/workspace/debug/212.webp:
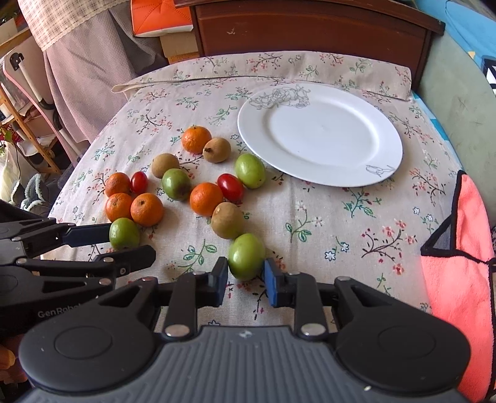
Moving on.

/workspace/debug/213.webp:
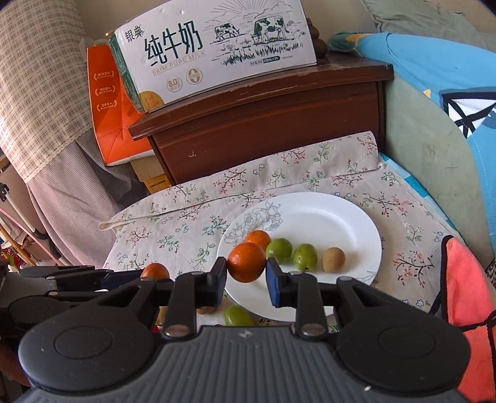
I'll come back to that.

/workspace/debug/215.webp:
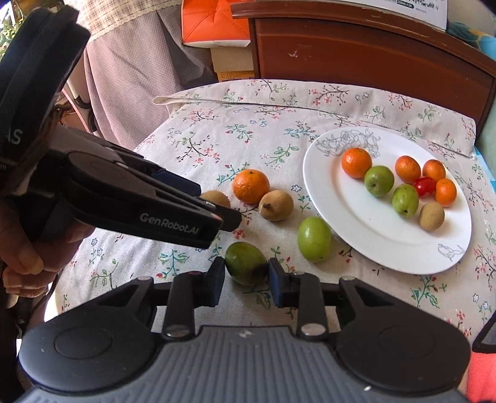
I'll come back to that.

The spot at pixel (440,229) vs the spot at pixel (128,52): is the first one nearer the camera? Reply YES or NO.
YES
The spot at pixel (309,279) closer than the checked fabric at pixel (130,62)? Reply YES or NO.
YES
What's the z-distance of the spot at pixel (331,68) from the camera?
303 mm
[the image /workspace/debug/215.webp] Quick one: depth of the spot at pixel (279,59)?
324 mm
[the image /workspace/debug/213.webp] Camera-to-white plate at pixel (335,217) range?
301 mm
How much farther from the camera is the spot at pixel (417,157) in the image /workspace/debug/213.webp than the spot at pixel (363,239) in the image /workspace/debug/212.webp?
120 mm
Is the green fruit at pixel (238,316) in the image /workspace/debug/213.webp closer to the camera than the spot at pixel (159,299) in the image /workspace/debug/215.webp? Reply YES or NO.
NO
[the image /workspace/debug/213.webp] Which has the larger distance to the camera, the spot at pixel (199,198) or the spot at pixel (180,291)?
the spot at pixel (199,198)
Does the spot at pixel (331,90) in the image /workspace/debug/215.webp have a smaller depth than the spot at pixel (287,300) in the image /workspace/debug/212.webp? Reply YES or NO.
NO
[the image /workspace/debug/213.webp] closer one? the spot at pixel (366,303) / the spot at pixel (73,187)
the spot at pixel (366,303)
